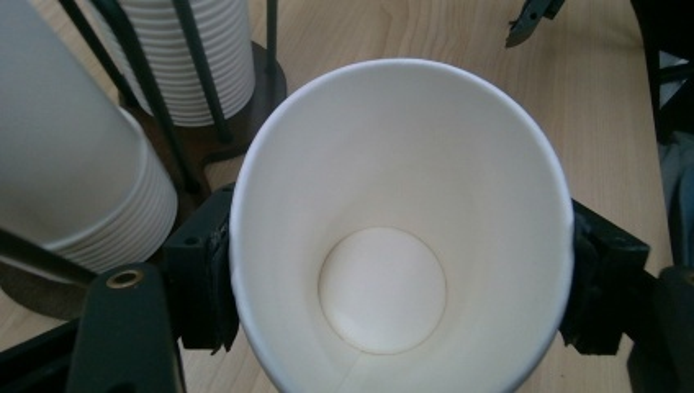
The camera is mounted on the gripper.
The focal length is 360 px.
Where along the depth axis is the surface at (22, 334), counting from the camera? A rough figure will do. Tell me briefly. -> The surface at (22, 334) has a depth from the camera of 0.17 meters.
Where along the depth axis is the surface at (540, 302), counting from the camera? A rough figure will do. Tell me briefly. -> The surface at (540, 302) has a depth from the camera of 0.07 meters.
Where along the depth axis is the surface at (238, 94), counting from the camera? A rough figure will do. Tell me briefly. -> The surface at (238, 94) has a depth from the camera of 0.22 meters.
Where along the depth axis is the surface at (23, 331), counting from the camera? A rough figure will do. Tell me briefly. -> The surface at (23, 331) has a depth from the camera of 0.17 meters.
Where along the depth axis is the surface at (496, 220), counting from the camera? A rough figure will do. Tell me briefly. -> The surface at (496, 220) has a depth from the camera of 0.09 meters.
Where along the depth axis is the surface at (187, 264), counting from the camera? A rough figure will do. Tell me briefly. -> The surface at (187, 264) has a depth from the camera of 0.06 meters.
